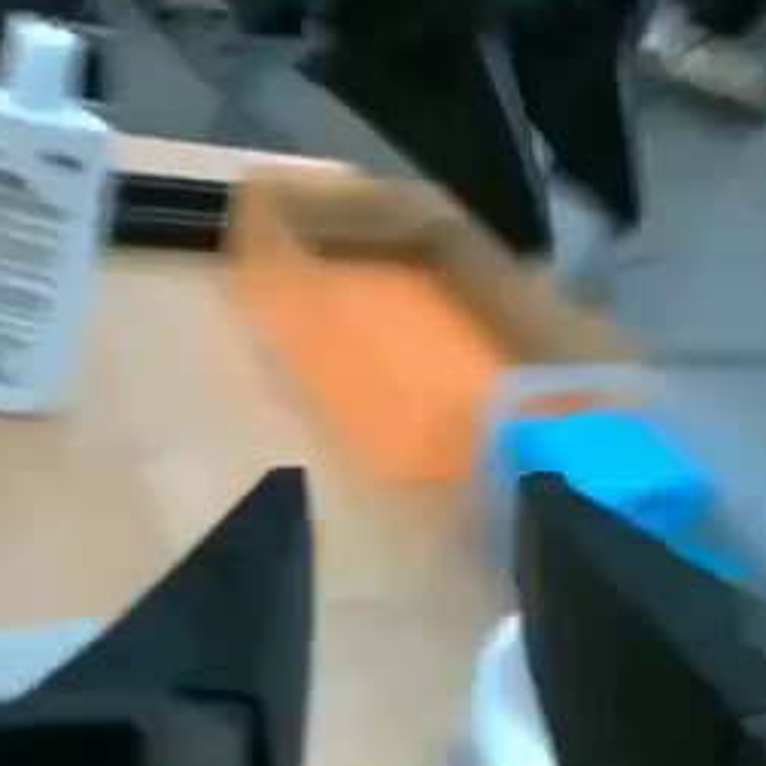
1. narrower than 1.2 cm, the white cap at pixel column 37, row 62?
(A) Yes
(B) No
B
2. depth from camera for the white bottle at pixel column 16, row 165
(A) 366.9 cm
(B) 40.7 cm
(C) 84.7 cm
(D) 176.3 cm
B
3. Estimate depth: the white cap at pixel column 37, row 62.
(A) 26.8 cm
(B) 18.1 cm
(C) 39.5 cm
C
